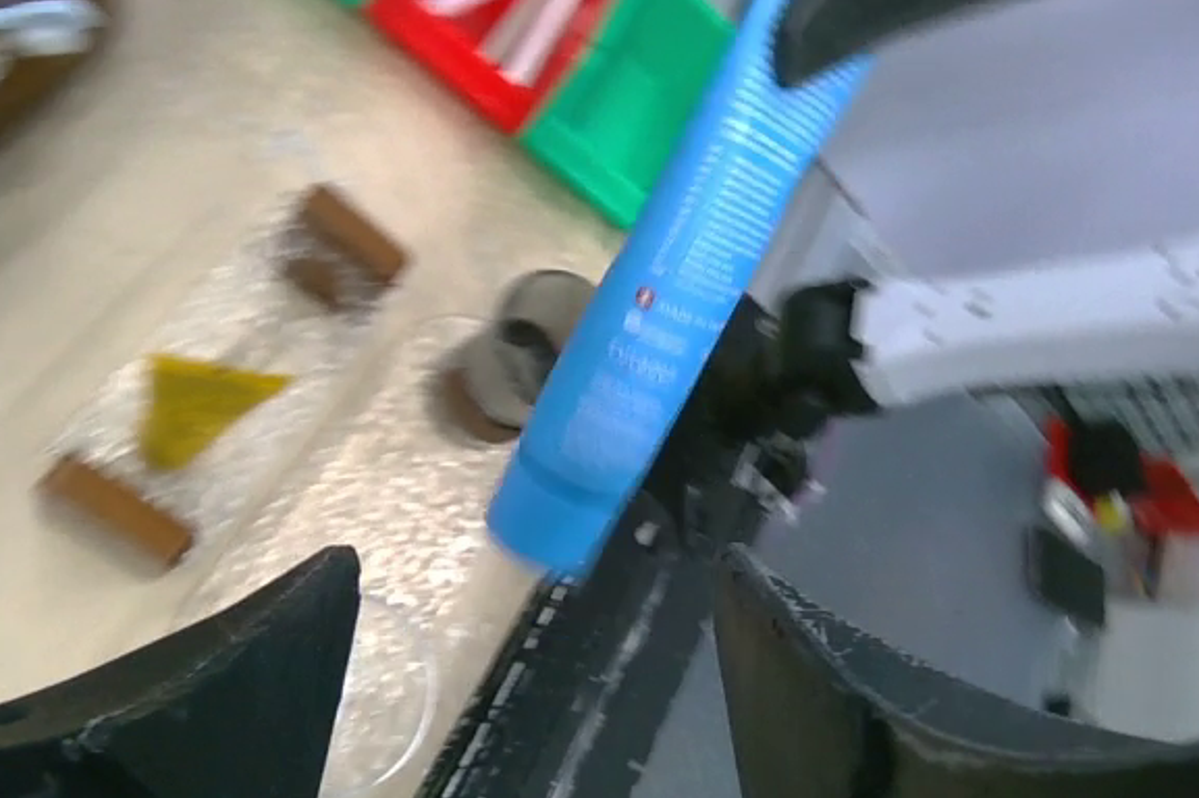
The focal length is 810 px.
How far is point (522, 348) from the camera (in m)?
0.454
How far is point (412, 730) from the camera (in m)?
0.441
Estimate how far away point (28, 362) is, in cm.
37.7
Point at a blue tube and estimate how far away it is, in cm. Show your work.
Location: (641, 346)
Opposite edges: (638, 222), (748, 280)
Size in pixels = √((748 - 638)² + (280 - 222)²) = 124 px
Real size ≈ 2.6 cm
Depth = focal length · real size / size in pixels = 810 · 2.6 / 124 = 17.0 cm
